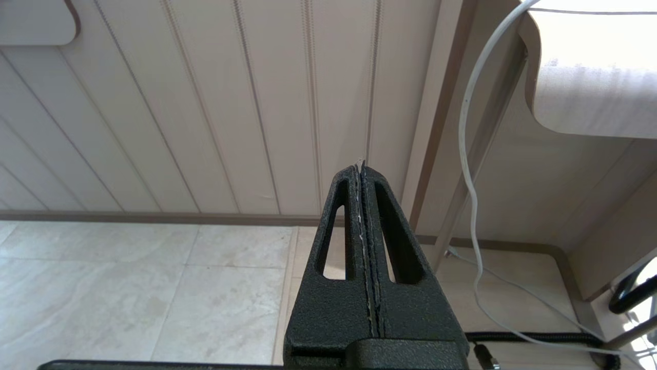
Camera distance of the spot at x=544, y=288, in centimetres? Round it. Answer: Around 86 cm.
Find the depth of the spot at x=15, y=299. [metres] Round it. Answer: Around 0.88 m.
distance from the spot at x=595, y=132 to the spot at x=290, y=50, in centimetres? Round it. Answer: Around 51 cm.
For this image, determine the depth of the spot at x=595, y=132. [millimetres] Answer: Around 264 mm.
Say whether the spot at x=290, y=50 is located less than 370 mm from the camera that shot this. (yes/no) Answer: No.
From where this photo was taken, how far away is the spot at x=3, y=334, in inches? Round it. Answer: Around 32 in.
